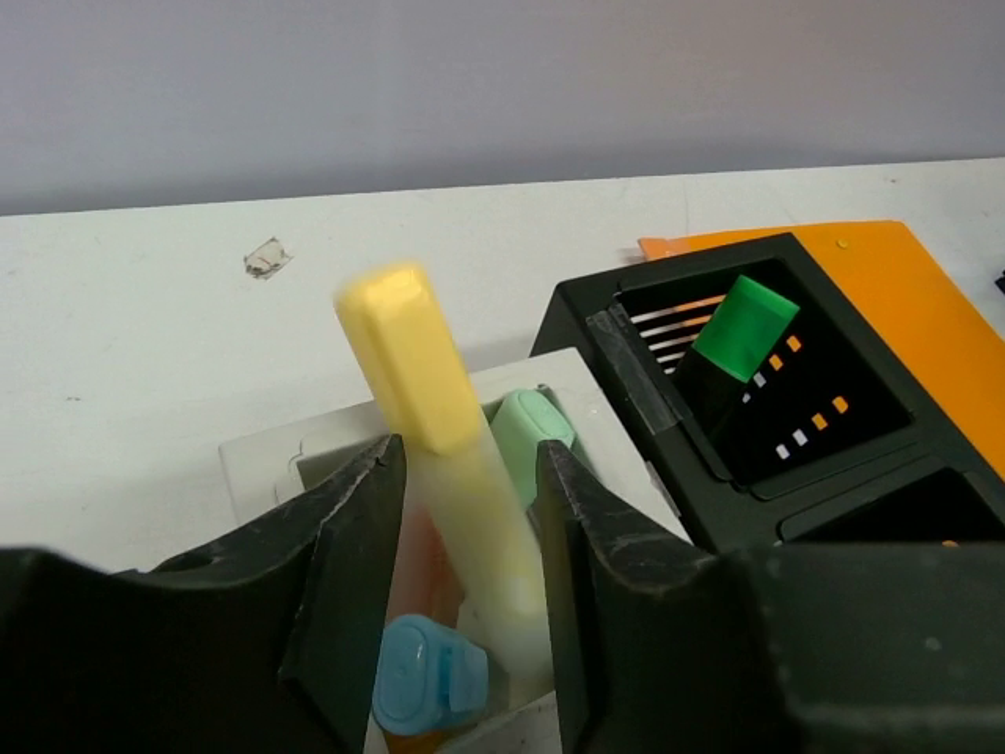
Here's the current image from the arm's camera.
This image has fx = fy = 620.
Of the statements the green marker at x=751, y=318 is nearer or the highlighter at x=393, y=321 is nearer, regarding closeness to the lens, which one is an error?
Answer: the green marker is nearer
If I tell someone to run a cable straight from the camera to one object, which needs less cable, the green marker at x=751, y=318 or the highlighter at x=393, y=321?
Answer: the highlighter
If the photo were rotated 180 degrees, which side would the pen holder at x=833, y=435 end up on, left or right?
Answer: left
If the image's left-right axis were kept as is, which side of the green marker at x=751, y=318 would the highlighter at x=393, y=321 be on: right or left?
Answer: left
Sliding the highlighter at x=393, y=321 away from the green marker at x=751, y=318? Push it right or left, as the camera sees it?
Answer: left
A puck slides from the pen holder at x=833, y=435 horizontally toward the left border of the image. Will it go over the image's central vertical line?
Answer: yes
